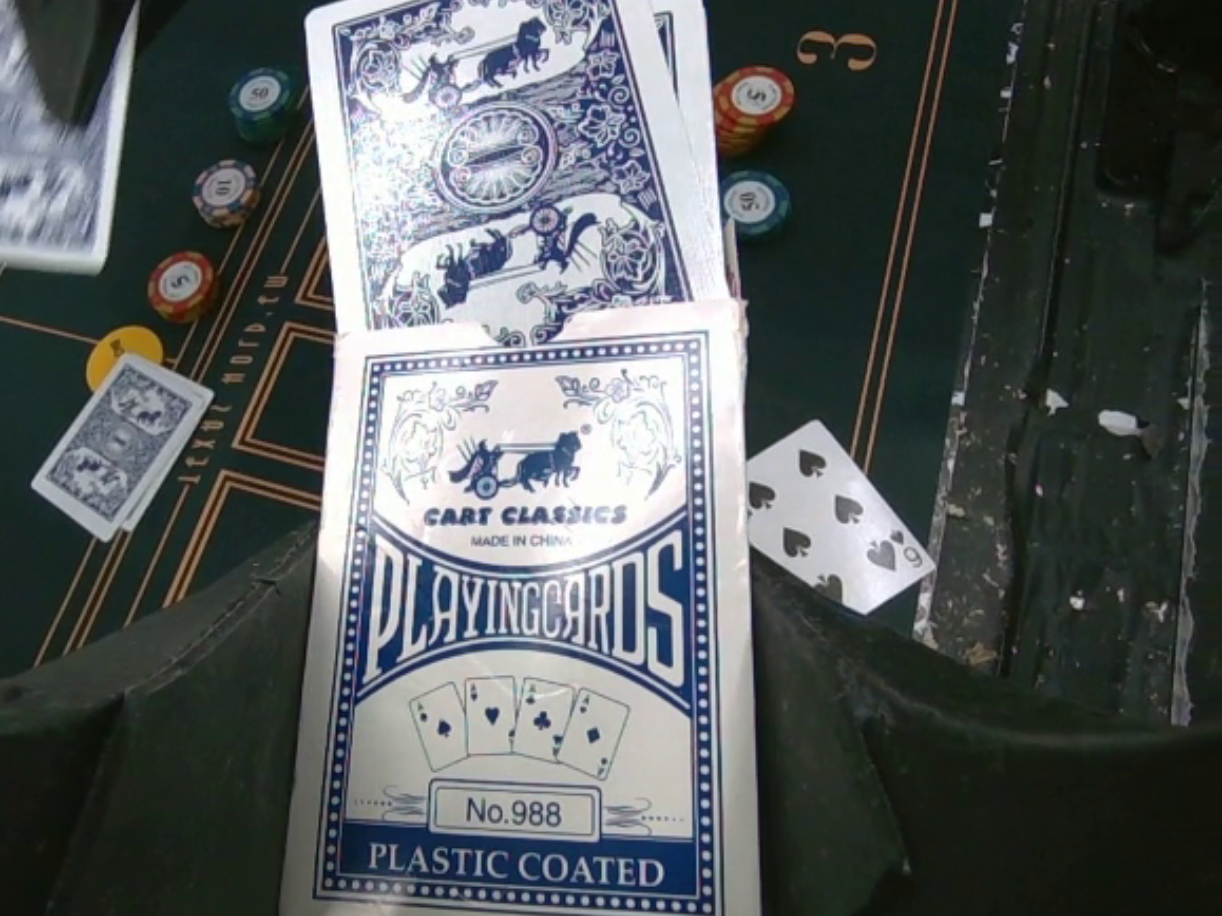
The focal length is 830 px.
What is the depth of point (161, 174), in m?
0.526
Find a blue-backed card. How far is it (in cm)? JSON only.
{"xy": [507, 155], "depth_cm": 14.1}
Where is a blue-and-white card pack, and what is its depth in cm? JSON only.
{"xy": [526, 733], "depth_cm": 10.9}
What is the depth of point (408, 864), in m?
0.108
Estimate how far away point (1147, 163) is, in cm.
42.8
